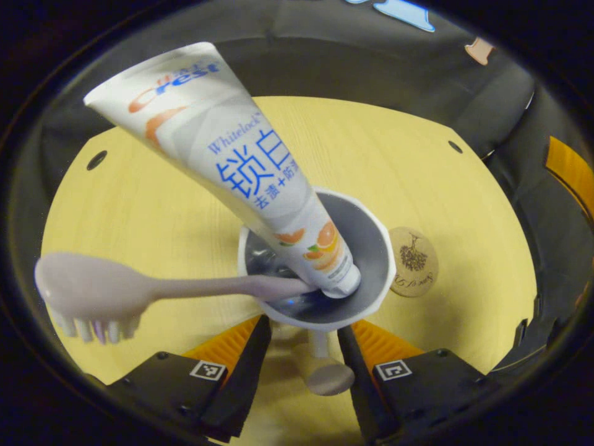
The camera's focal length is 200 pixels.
> Is it the case that the spot at pixel column 357, row 135 lies farther from the camera than the spot at pixel column 333, row 184? Answer yes or no.
yes
> Camera-to-spot at pixel column 317, row 129 range? [meters] Roughly is fine.
0.29 m
> What's the distance to the spot at pixel column 409, row 170 from the camera position? [meters] Roughly is fine.
0.27 m
> Which is nearest the camera out of the spot at pixel column 324, row 147 and the spot at pixel column 423, row 287?
the spot at pixel column 423, row 287
> camera to the spot at pixel column 360, row 144 distance pls
[meters] Roughly is fine.
0.28 m
> What's the spatial distance between the spot at pixel column 423, row 287 and the spot at pixel column 333, row 184? [meters] Roughly is fine.
0.18 m
> Compute the norm of the vector from the spot at pixel column 360, row 144 to the spot at pixel column 324, row 147. [meters] Roughly is fine.
0.07 m
